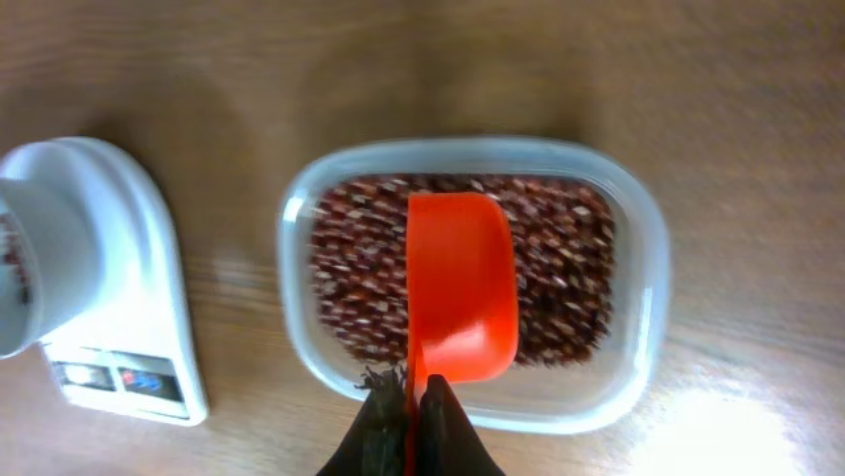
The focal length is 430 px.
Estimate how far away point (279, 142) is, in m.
0.277
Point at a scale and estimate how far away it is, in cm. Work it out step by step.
Pixel: (119, 352)
Edges: (71, 138), (139, 416)
Apparent size = sqrt((139 - 71)^2 + (416 - 138)^2) = 286 px
Real size ≈ 22.3 cm
Distance = focal length * real size / apparent size = 430 * 22.3 / 286 = 33.5 cm
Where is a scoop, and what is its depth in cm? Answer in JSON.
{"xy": [458, 245], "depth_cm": 11.8}
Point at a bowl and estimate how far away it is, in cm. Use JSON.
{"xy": [561, 401], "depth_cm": 18.1}
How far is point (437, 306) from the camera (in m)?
0.112
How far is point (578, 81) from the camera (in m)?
0.215
